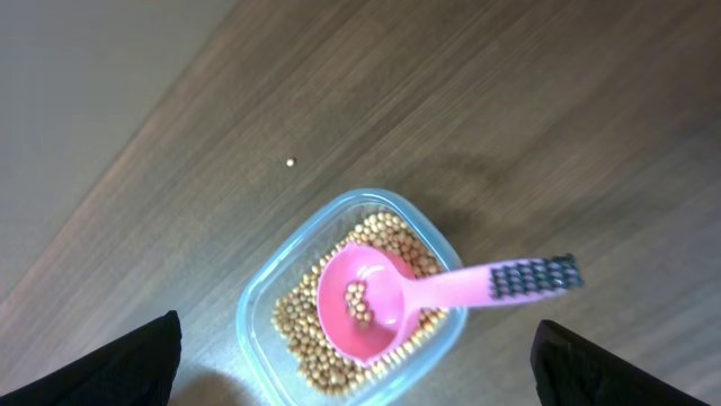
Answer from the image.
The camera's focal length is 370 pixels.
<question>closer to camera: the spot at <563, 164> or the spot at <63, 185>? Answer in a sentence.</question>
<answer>Between the spot at <563, 164> and the spot at <63, 185>, the one that comes first in depth is the spot at <563, 164>.</answer>
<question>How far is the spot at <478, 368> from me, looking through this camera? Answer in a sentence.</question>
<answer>Judging by eye, the spot at <478, 368> is 26.3 cm from the camera.</answer>
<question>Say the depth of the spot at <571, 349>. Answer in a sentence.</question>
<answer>The camera sees the spot at <571, 349> at a depth of 7.8 cm.</answer>
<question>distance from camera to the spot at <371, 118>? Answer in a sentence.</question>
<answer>The depth of the spot at <371, 118> is 32.5 cm.</answer>
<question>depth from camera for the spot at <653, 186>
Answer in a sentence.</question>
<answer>Seen from the camera, the spot at <653, 186> lies at a depth of 23.6 cm.</answer>
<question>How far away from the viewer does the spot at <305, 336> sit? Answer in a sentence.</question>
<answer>Seen from the camera, the spot at <305, 336> lies at a depth of 28.1 cm.</answer>
